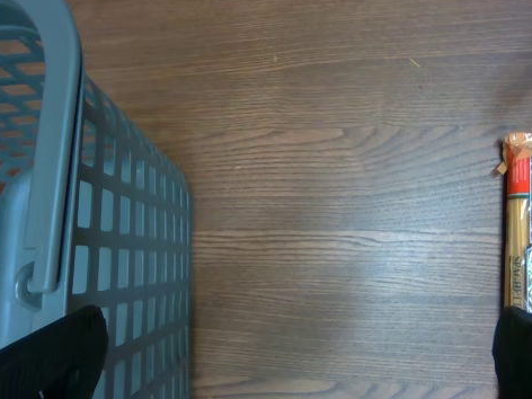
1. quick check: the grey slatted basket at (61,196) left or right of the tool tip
It's left for the grey slatted basket at (61,196).
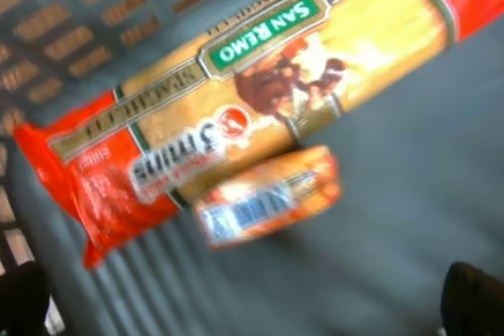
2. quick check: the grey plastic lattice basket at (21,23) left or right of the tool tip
It's left for the grey plastic lattice basket at (21,23).
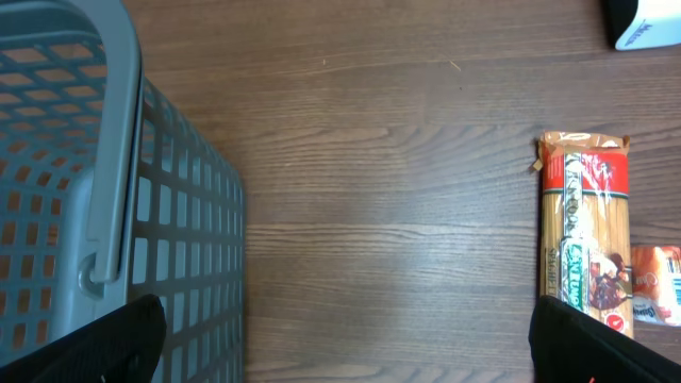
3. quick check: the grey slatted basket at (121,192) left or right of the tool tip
It's left for the grey slatted basket at (121,192).
